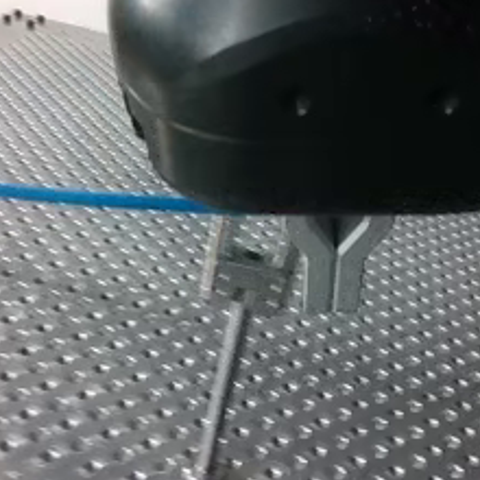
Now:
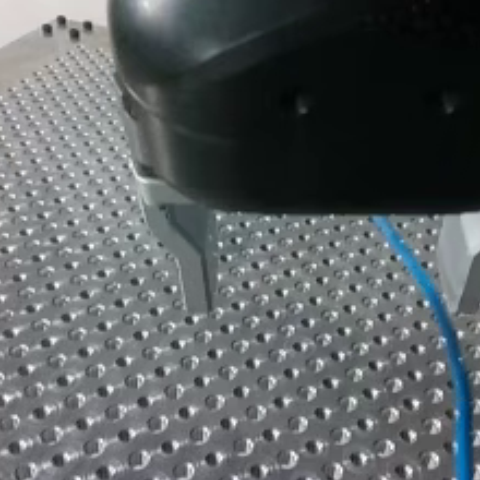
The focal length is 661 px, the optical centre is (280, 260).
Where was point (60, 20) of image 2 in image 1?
[16, 13]
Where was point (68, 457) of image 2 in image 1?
[60, 262]
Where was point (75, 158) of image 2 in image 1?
[39, 104]
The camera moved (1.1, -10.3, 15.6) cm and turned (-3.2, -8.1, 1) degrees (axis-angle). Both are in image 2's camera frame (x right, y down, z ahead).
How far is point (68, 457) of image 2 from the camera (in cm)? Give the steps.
Match in image 1: (60, 262)
Lens distortion: small
Without the rotation = (60, 262) rotated by (3.2, 8.1, -1) degrees = (159, 228)
Disparity in y = 228 − 457 = -229 px
Pixels from centre = 228 − 260 = -32 px
Depth = (focal length × move down − pixels from centre × move ahead) ÷ disparity = (661 × (-10.3) − (-32) × 15.6) ÷ (-229) = (-6808.3 − (-499.2)) ÷ (-229) = -6309.1 ÷ (-229) = 27.6 cm
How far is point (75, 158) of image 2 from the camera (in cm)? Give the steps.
Match in image 1: (39, 104)
Lens distortion: small
Without the rotation = (39, 104) rotated by (3.2, 8.1, -1) degrees = (135, 75)
Disparity in y = 75 − 158 = -83 px
Pixels from centre = 75 − 260 = -185 px
Depth = (focal length × move down − pixels from centre × move ahead) ÷ disparity = (661 × (-10.3) − (-185) × 15.6) ÷ (-83) = (-6808.3 − (-2886)) ÷ (-83) = -3922.3 ÷ (-83) = 47.3 cm
